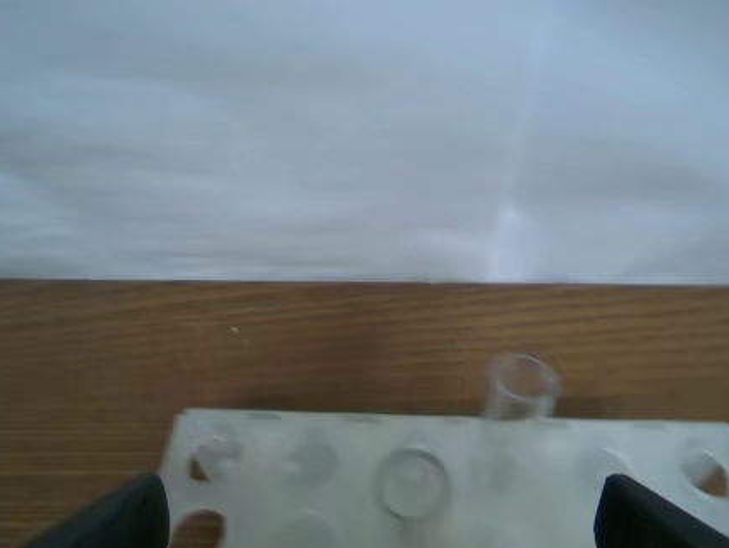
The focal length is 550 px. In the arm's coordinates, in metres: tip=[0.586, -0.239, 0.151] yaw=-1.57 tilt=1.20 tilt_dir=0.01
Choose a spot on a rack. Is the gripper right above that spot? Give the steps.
Rack: pixel (458, 518)
Spot straight below the gripper: below the image
Offset right in the image ≈ 0.022 m
Offset up in the image ≈ 0.024 m
Image right, in the arm's axes = (cos(yaw), sin(yaw)) = (cos(-1.57), sin(-1.57)) = (0.001, -1.000)
Image up, in the arm's axes = (-sin(yaw), cos(yaw)) = (1.000, 0.001)
Move = offset right × image right + offset up × image up = 0.022 × (0.001, -1.000) + 0.024 × (1.000, 0.001) = (0.024, -0.022) m
Goal = tip + move = (0.586, -0.239) + (0.024, -0.022) = (0.610, -0.261) m
Length of the move = √(0.024² + (-0.022)²) = 0.033 m
Lined up (within 0.02 m)? 0.033 ≥ 0.02, so no
